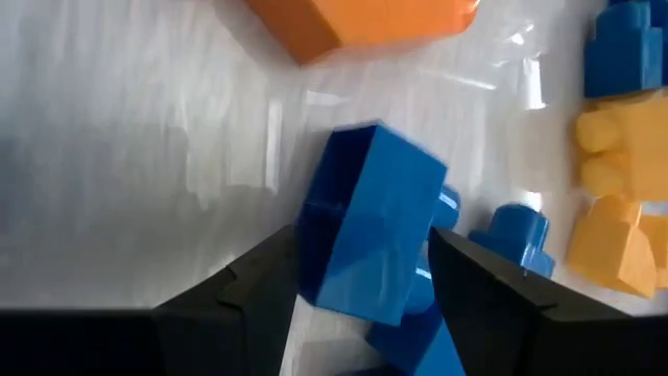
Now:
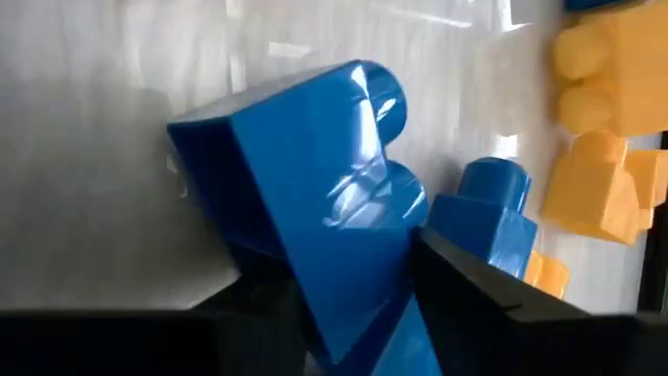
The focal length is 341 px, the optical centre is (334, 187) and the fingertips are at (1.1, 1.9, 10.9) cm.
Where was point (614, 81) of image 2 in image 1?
[626, 157]
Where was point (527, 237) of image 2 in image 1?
[547, 269]
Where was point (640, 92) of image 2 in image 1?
[649, 167]
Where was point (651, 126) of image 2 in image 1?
[658, 196]
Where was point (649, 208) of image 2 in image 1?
[665, 267]
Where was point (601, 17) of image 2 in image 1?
[615, 106]
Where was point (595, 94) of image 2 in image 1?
[612, 165]
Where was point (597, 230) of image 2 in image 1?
[616, 280]
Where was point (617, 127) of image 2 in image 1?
[631, 194]
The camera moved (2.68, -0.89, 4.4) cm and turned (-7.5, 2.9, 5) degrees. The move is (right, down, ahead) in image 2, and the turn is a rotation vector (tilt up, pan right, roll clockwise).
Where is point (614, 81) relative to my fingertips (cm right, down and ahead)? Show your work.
In image 1: (626, 157)
Lens distortion: small, but the point shifts too little to triangulate reliably
Estimated depth ≈ 17.3 cm
Right of the camera ≈ 14.4 cm
Down from the camera ≈ -5.4 cm
Offset = (right, down, depth) - fingertips = (14.4, -5.4, 17.3) - (1.1, 1.9, 10.9) = (13.3, -7.3, 6.4) cm
Between the fingers? no
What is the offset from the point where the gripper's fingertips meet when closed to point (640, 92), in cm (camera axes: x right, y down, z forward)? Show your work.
In image 1: (649, 167)
Lens distortion: small
Without the rotation = (649, 167) rotated by (7.5, -2.9, -5) degrees = (620, 97)
Disparity in x = 620 - 640 = -20 px
Pixels from centre = 620 - 334 = 286 px
Depth = (focal length * move right - pixels from centre * move ahead) / disparity = (341 * 2.68 - 286 * 4.4) / (-20) = (913.88 - 1258.4) / (-20) = -344.52 / (-20) = 17.2 cm
Right of the camera ≈ 15.7 cm
Down from the camera ≈ -4.9 cm
Offset = (right, down, depth) - fingertips = (15.7, -4.9, 17.2) - (1.1, 1.9, 10.9) = (14.6, -6.8, 6.3) cm
Between the fingers? no
